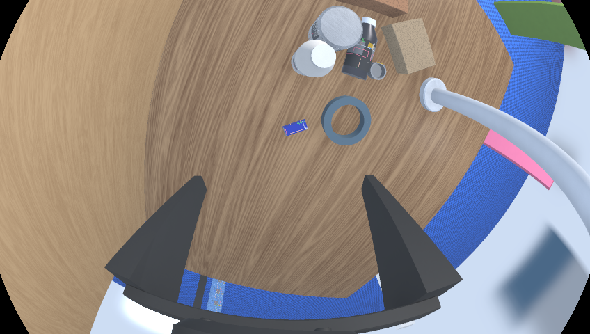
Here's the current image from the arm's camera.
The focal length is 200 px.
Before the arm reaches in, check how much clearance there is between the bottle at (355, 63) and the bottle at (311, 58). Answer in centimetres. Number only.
4.3
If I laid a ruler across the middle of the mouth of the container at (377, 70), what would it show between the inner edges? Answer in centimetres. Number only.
3.3
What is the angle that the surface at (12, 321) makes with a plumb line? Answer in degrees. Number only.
0
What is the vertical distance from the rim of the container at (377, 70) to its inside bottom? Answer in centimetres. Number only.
1.6
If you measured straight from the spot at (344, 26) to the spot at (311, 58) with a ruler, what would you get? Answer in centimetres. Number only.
10.7
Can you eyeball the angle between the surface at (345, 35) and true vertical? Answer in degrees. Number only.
90
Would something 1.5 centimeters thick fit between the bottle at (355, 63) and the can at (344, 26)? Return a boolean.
False
